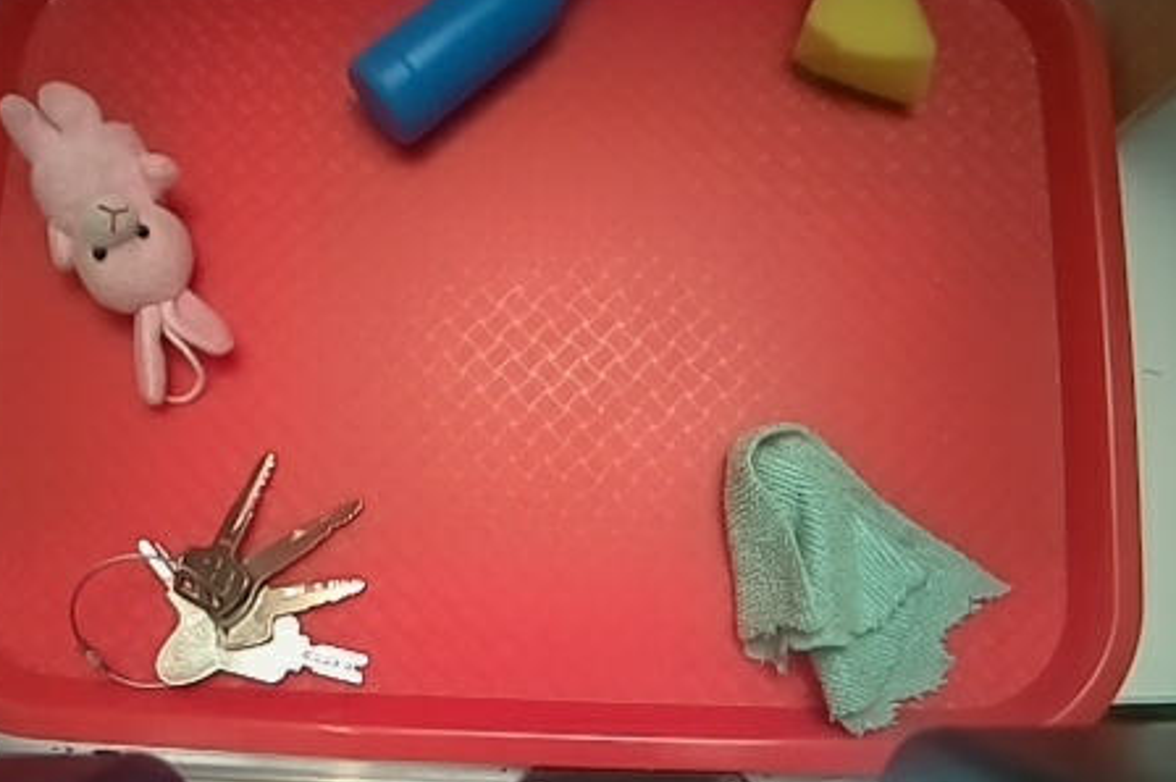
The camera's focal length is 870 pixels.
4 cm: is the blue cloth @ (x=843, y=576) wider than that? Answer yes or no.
Yes.
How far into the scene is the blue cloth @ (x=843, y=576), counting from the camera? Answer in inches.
I'd estimate 10.6 in.
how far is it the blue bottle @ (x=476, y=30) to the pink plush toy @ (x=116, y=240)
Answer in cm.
It's about 14.0 cm.
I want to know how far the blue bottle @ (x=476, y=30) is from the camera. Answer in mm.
289 mm.
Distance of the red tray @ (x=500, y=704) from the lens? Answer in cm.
The red tray @ (x=500, y=704) sits about 28.7 cm away.
